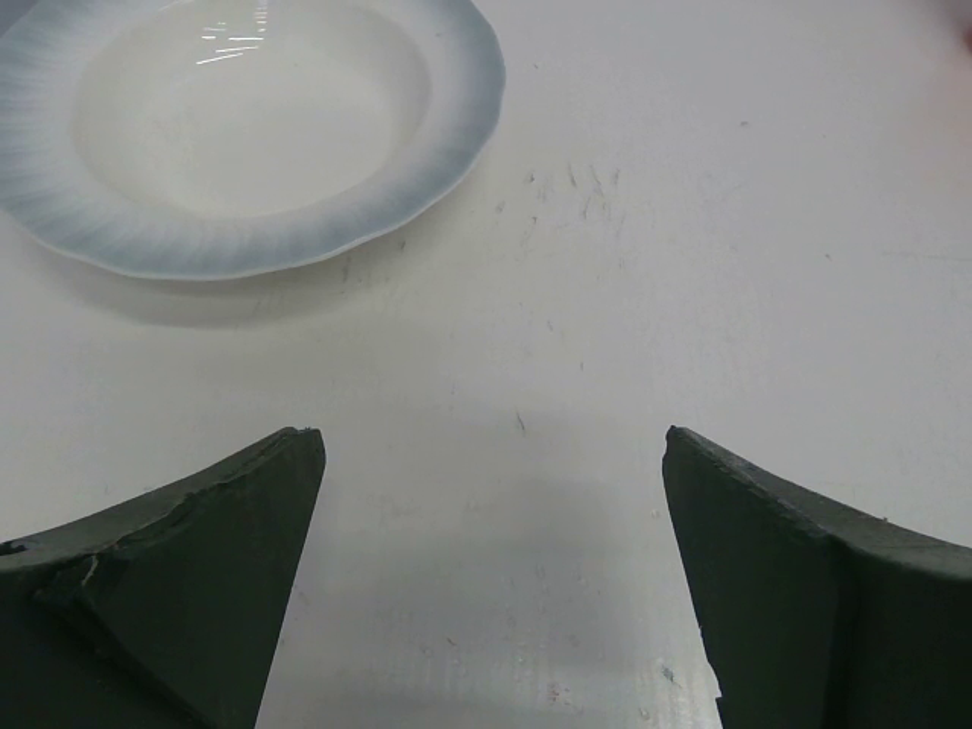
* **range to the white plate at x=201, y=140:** 26 centimetres
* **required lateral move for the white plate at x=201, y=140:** Left
